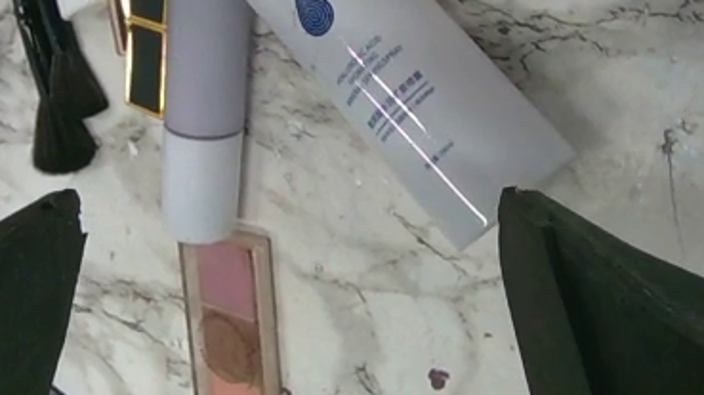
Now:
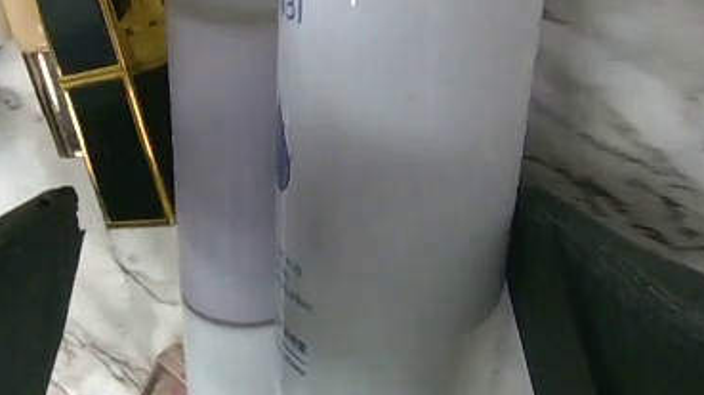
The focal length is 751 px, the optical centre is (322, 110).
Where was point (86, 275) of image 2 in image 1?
[156, 242]
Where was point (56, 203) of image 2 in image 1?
on the gripper
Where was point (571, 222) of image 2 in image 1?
on the gripper
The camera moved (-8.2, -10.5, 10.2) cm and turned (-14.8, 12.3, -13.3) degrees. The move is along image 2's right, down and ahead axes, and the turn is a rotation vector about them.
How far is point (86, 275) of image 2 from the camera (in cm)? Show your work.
Same point in image 1: (156, 242)
Lens distortion: small
With the camera's turn undone = (156, 242) rotated by (14.8, -12.3, 13.3) degrees = (-28, -14)
Shift in y = -14 - 275 = -289 px
Pixels from centre = -14 - 110 = -124 px
Depth = (focal length × move down - pixels from centre × move ahead) / shift = (751 × (-10.5) - (-124) × 10.2) / (-289) = (-7885.5 - (-1264.8)) / (-289) = -6620.7 / (-289) = 22.9 cm
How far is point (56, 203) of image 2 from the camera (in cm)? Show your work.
Same point in image 1: it moves with the camera, so can't triangulate
Depth ≈ 13.9 cm
